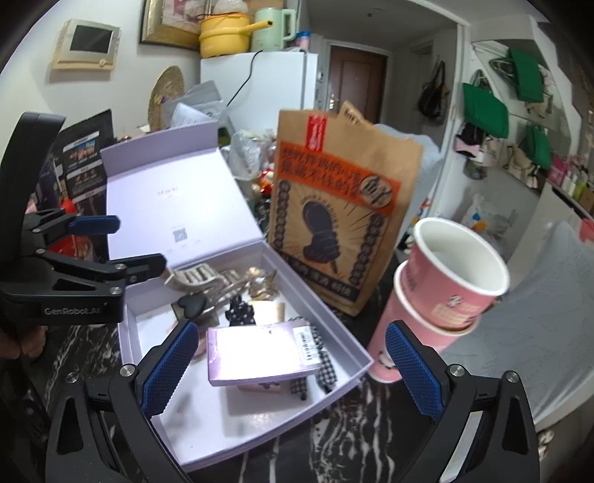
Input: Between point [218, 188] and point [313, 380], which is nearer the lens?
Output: point [313, 380]
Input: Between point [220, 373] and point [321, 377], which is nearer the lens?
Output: point [220, 373]
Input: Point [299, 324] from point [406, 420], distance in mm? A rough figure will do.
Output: 175
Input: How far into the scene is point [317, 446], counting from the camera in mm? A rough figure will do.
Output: 167
